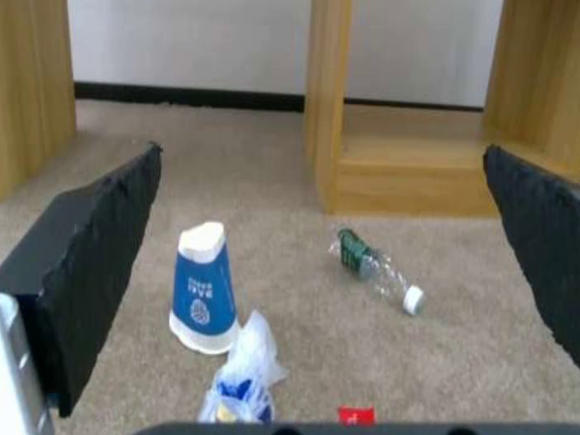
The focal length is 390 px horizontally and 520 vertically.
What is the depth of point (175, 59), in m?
1.356
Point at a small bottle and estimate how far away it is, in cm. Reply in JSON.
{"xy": [377, 272], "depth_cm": 63.7}
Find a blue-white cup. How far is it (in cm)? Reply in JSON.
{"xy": [203, 290], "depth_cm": 50.1}
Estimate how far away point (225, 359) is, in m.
0.515
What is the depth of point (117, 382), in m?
0.476
